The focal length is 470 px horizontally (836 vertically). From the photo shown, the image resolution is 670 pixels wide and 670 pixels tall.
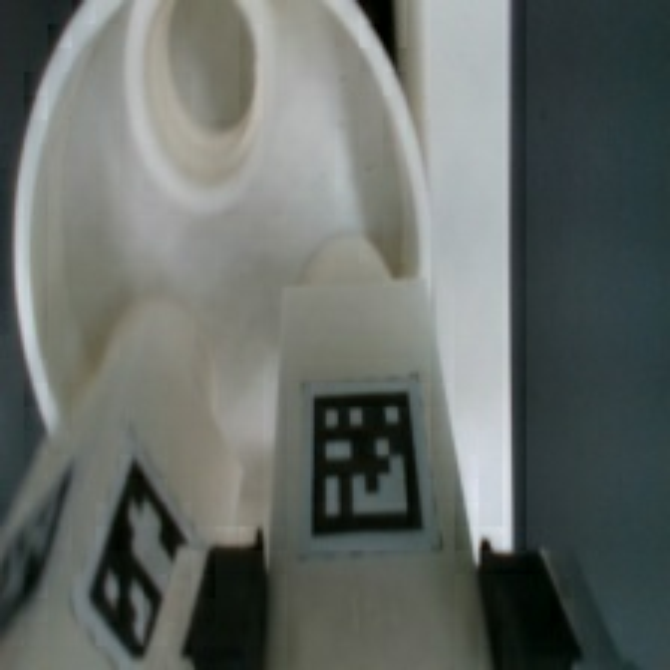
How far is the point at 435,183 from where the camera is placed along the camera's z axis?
0.383 feet

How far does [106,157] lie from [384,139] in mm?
73

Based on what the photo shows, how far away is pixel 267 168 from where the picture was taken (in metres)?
0.132

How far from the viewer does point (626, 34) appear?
0.145 meters

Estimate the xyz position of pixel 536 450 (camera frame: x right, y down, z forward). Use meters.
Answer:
(0.076, 0.026, 0.182)

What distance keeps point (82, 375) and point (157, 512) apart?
4.8 centimetres

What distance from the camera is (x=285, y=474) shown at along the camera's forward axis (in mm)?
79

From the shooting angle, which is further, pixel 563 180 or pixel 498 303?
pixel 563 180

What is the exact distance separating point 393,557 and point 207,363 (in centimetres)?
8.4

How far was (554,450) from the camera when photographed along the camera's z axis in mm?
184

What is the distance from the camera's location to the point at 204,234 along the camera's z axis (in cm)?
13.4

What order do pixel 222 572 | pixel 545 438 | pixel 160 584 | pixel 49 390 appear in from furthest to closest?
pixel 545 438 > pixel 49 390 > pixel 160 584 > pixel 222 572

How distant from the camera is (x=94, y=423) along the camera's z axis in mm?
105

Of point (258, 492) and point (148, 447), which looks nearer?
point (148, 447)

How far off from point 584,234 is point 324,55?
9.7 cm

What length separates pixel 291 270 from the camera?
140mm

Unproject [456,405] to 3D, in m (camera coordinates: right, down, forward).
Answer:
(0.033, 0.012, 0.135)

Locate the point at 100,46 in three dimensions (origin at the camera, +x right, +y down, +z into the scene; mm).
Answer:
(-57, -38, 114)

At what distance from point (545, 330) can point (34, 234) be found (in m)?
0.156

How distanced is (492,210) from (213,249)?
7.7 cm

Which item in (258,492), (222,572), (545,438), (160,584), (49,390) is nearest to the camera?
(222,572)

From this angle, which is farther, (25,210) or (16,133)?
(16,133)

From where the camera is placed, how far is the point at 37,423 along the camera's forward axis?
0.498ft
